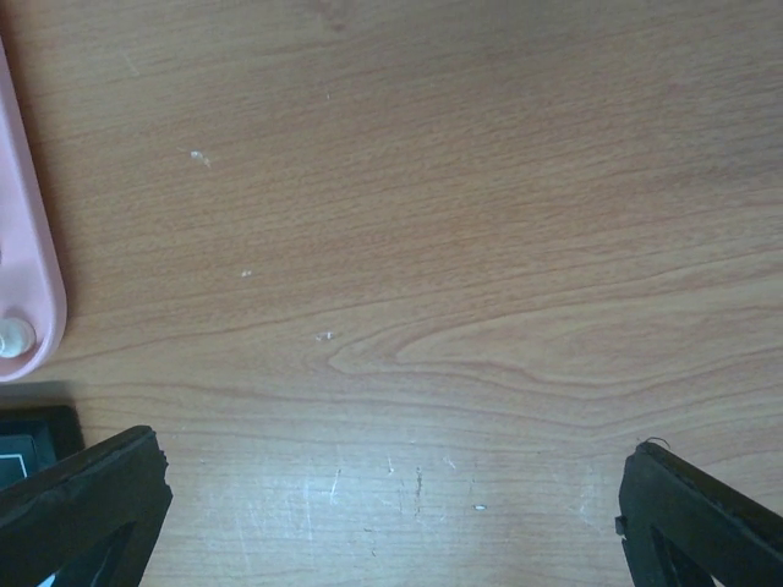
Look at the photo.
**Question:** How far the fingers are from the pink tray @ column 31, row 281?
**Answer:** roughly 183 mm

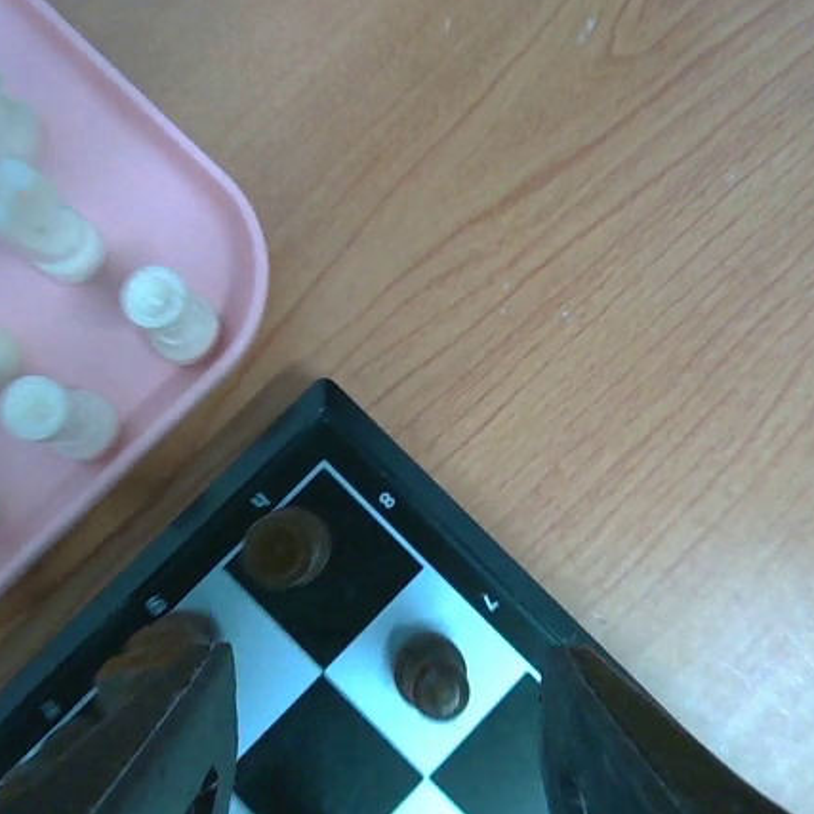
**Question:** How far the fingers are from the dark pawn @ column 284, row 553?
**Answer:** roughly 44 mm

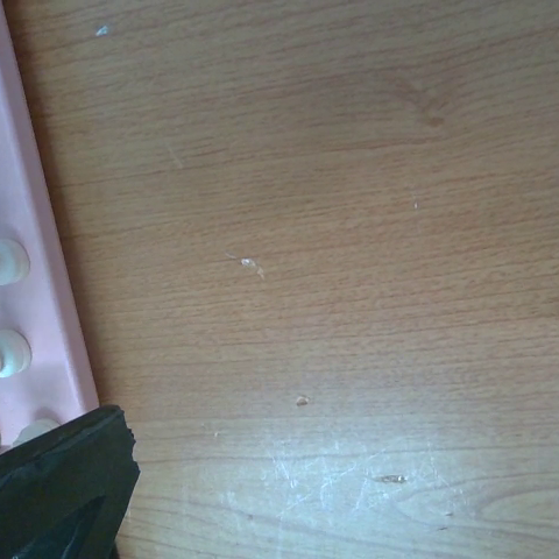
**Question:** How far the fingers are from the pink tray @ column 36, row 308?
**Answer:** roughly 135 mm

